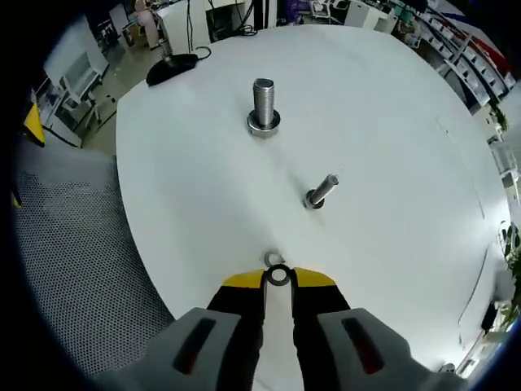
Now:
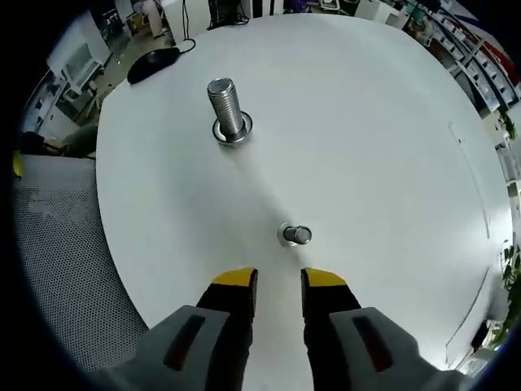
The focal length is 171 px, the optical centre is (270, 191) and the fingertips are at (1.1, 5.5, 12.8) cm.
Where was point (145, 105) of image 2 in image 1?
[170, 104]
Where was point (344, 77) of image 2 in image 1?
[343, 79]
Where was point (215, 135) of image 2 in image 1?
[249, 126]
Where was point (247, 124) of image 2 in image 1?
[276, 118]
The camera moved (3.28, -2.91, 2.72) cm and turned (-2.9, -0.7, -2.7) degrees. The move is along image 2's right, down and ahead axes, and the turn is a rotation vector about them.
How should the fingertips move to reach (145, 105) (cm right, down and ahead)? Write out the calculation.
Same point in image 1: (170, 104)
Lens distortion: too large to triangulate
Depth by eye ≈ 17.3 cm
Right of the camera ≈ -18.1 cm
Down from the camera ≈ -12.5 cm
From the fingertips = (right, down, depth) − fingertips = (-18.1, -12.5, 17.3) − (1.1, 5.5, 12.8) = (-19.2, -18.0, 4.5) cm
Is that point where the fingertips would close? no
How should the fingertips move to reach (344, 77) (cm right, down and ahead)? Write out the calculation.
Same point in image 1: (343, 79)
Lens distortion: too large to triangulate
Depth by eye ≈ 18.7 cm
Right of the camera ≈ 10.7 cm
Down from the camera ≈ -16.4 cm
From the fingertips = (right, down, depth) − fingertips = (10.7, -16.4, 18.7) − (1.1, 5.5, 12.8) = (9.6, -21.9, 5.9) cm
Is that point where the fingertips would close? no
